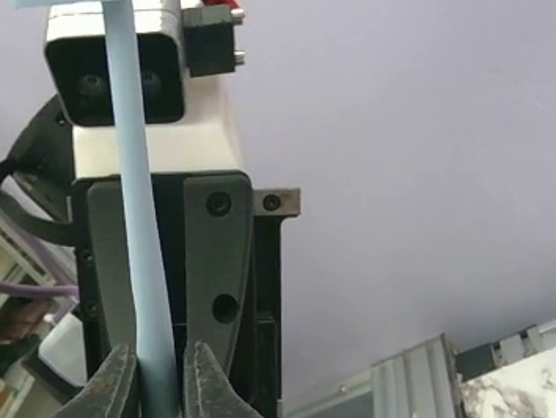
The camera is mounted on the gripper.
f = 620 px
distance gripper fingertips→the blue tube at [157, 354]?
1.9 cm
